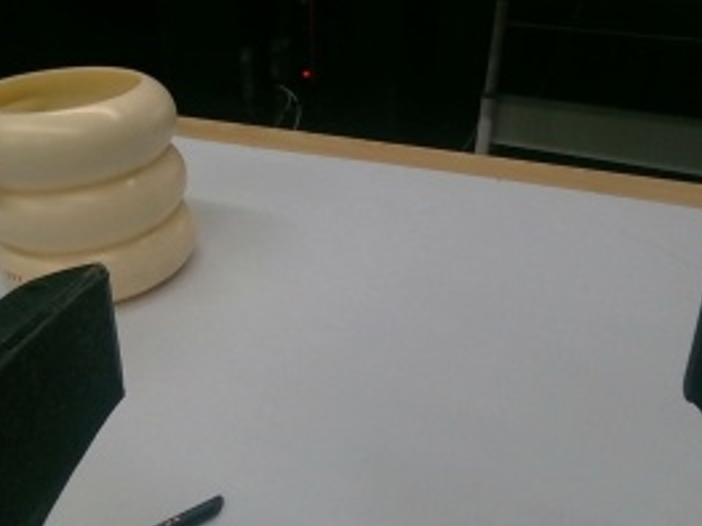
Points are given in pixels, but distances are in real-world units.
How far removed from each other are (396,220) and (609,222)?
134 millimetres

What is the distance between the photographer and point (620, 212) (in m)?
0.38

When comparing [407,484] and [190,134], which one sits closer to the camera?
[407,484]

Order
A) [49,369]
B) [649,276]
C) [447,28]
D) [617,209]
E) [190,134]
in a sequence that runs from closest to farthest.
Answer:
[49,369] < [649,276] < [617,209] < [190,134] < [447,28]

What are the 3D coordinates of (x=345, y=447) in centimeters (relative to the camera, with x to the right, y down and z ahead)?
(-0.2, 6.9, 21.7)

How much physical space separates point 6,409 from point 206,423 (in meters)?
0.17

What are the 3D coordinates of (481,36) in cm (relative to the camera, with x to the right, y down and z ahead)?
(35.6, -61.7, 158.0)

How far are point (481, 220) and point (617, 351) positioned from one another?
13.3 centimetres

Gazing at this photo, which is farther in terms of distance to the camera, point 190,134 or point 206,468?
point 190,134

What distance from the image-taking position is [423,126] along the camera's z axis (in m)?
1.77

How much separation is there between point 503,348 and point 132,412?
161mm

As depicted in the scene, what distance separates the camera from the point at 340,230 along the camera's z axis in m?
0.36

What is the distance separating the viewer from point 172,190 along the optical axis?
11.42 inches

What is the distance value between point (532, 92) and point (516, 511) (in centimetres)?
160.1

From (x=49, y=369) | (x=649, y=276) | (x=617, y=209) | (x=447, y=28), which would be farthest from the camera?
(x=447, y=28)

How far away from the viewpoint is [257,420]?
0.749 feet

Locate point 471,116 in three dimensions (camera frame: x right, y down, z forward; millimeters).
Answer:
(351, -429, 1698)

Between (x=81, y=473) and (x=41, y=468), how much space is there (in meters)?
0.16

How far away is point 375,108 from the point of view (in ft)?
5.79

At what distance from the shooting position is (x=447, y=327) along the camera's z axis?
0.28 m

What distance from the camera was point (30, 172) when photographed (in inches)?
9.59

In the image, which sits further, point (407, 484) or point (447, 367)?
point (447, 367)

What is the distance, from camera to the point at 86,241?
268 mm
